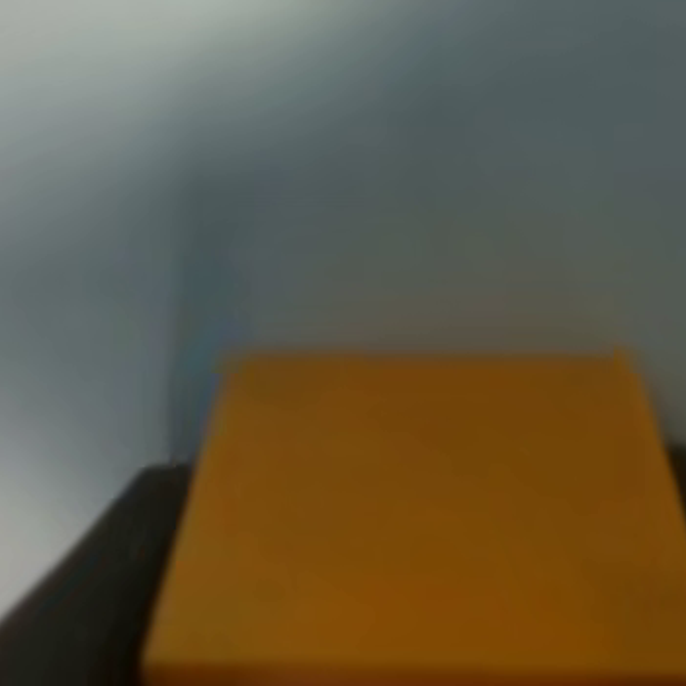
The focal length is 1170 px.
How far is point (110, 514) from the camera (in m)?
0.10
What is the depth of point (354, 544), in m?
0.09
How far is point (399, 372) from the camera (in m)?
0.11
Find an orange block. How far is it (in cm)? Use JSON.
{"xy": [456, 520], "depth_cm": 9.6}
